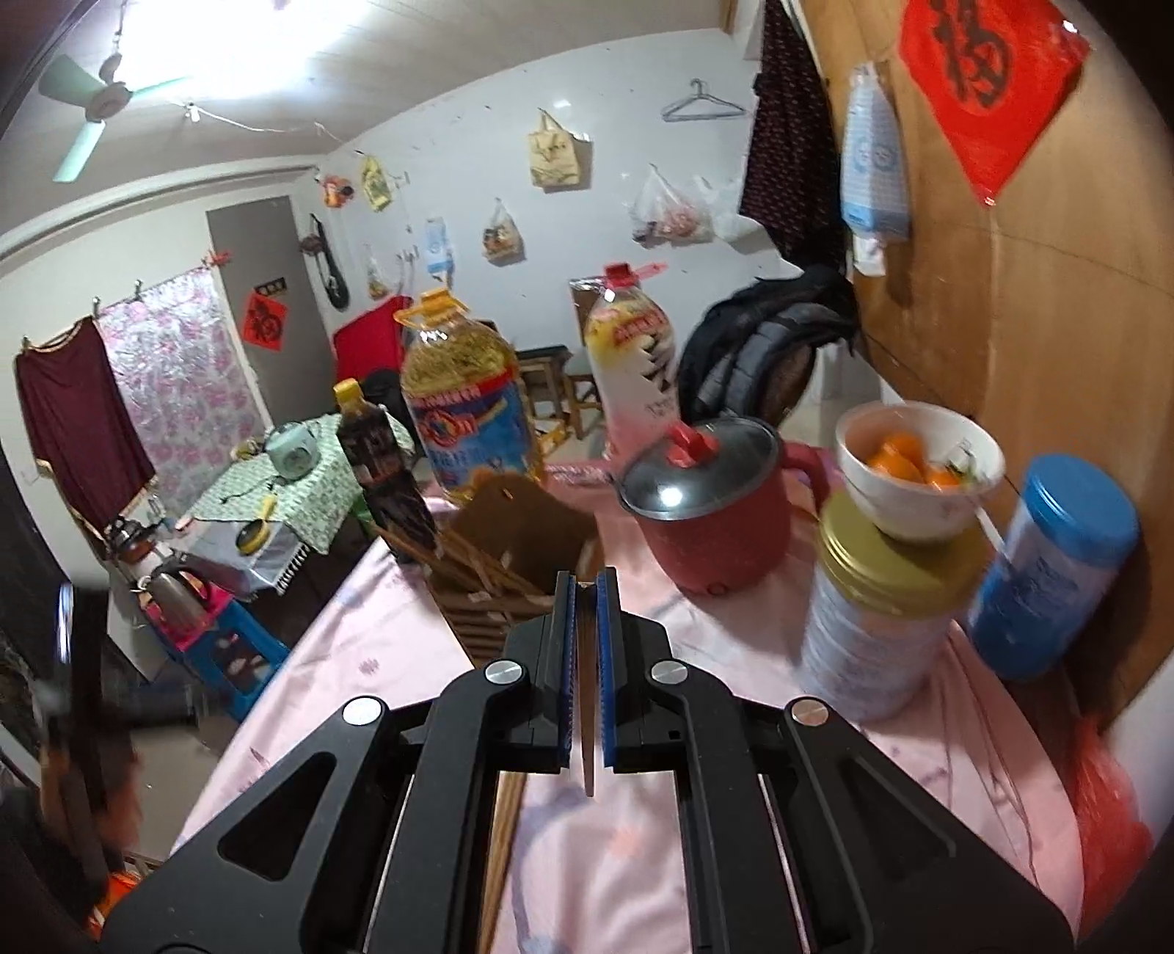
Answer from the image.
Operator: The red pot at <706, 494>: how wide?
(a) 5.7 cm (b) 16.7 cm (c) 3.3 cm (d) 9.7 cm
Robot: b
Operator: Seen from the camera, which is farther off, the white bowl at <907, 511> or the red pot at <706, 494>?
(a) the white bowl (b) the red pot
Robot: b
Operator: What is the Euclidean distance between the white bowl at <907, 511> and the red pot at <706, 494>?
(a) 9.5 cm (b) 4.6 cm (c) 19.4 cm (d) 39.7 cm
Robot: c
